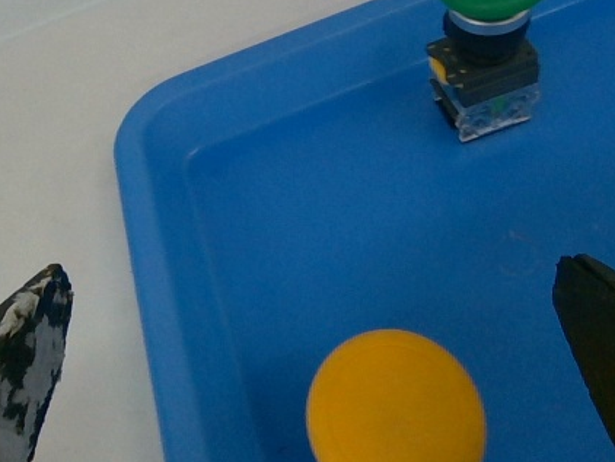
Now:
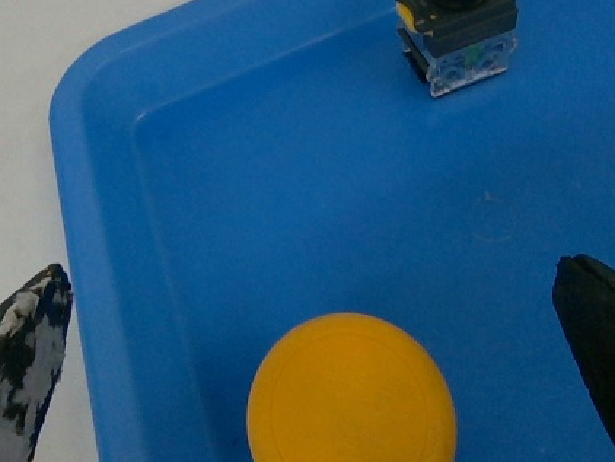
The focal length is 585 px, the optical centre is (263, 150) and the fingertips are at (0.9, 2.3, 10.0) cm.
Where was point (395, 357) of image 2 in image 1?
[433, 366]
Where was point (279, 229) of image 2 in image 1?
[321, 257]
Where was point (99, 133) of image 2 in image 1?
[158, 167]
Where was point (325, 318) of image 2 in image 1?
[372, 333]
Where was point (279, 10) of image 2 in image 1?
[319, 60]
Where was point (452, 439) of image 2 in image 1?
[482, 438]
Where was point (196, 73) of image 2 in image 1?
[243, 115]
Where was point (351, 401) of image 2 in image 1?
[397, 401]
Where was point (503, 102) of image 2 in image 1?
[526, 148]
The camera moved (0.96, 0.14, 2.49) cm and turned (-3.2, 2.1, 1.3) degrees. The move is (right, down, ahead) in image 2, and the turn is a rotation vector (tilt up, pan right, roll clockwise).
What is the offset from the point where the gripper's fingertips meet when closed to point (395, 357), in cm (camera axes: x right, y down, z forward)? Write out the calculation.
Same point in image 1: (433, 366)
Lens distortion: small
With the camera's turn undone = (433, 366) rotated by (3.2, -2.1, -1.3) degrees = (411, 324)
Parallax in y = 324 - 357 = -33 px
Pixels from centre = 324 - 150 = 174 px
Depth = (focal length × move down - pixels from centre × move ahead) / parallax = (585 × 0.14 - 174 × 2.49) / (-33) = (81.9 - 433.26) / (-33) = -351.36 / (-33) = 10.6 cm
Right of the camera = (x - centre x) × depth / focal length = (395 - 263) × 10.6 / 585 = 2.4 cm
Down from the camera = (y - centre y) × depth / focal length = (357 - 150) × 10.6 / 585 = 3.8 cm
From the fingertips = (right, down, depth) - fingertips = (2.4, 3.8, 10.6) - (0.9, 2.3, 10.0) = (1.5, 1.5, 0.6) cm
Between the fingers? maybe
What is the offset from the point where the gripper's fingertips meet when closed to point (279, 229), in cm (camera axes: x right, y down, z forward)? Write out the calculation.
Same point in image 1: (321, 257)
Lens distortion: small
With the camera's turn undone = (321, 257) rotated by (3.2, -2.1, -1.3) degrees = (301, 222)
Parallax in x = 301 - 279 = 22 px
Pixels from centre = 301 - 263 = 38 px
Depth = (focal length × move right - pixels from centre × move ahead) / parallax = (585 × 0.96 - 38 × 2.49) / 22 = (561.6 - 94.62) / 22 = 466.98 / 22 = 21.2 cm
Right of the camera = (x - centre x) × depth / focal length = (279 - 263) × 21.2 / 585 = 0.6 cm
Down from the camera = (y - centre y) × depth / focal length = (229 - 150) × 21.2 / 585 = 2.9 cm
From the fingertips = (right, down, depth) - fingertips = (0.6, 2.9, 21.2) - (0.9, 2.3, 10.0) = (-0.3, 0.6, 11.2) cm
Between the fingers? no
